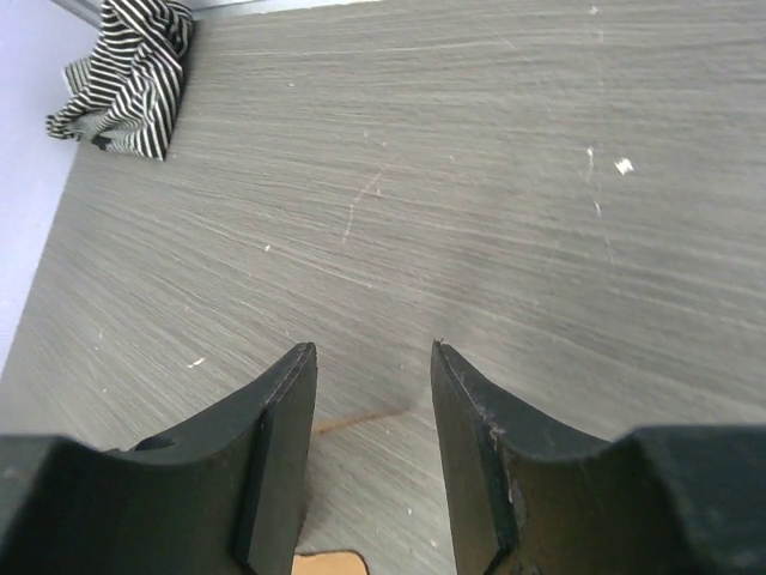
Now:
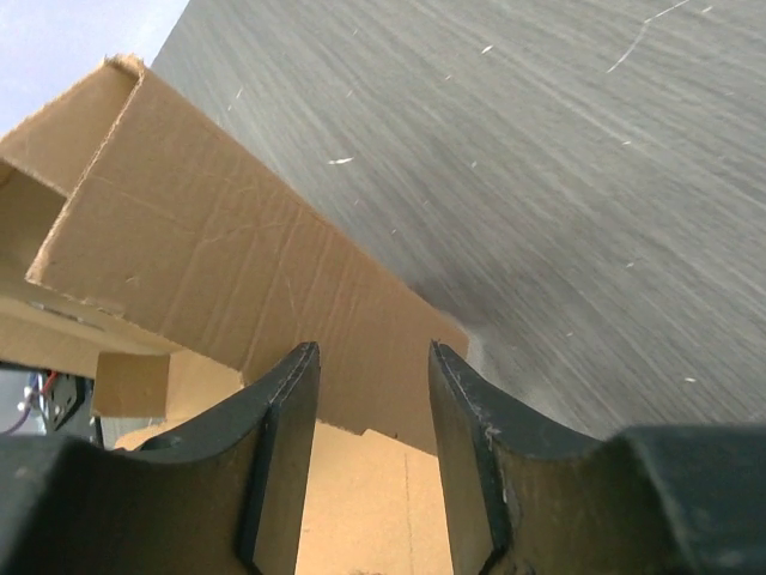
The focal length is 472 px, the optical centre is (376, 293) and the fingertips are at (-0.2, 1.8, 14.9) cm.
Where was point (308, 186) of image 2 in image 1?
[178, 392]
